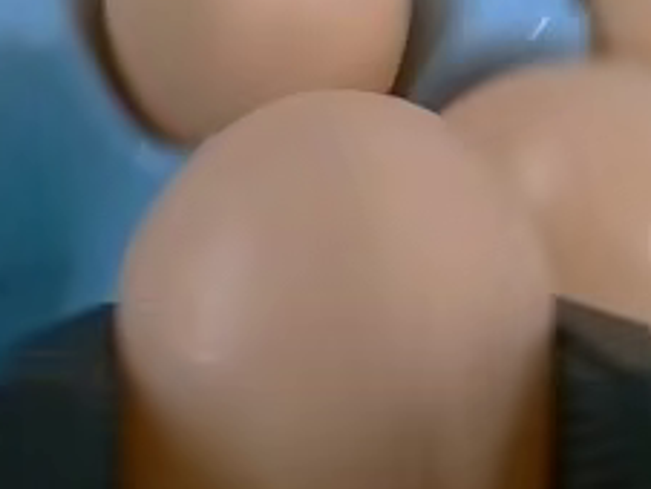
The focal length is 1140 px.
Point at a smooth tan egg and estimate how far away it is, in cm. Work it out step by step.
Location: (332, 289)
Edge pixels: (128, 392), (548, 392)
Span in the image = 548 - 128 = 420 px
Actual span ≈ 3.1 cm
Depth = focal length · actual span / span in the image = 1140 · 3.1 / 420 = 8.4 cm
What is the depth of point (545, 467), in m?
0.09
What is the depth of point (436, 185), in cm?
8.6
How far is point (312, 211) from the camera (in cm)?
8.4
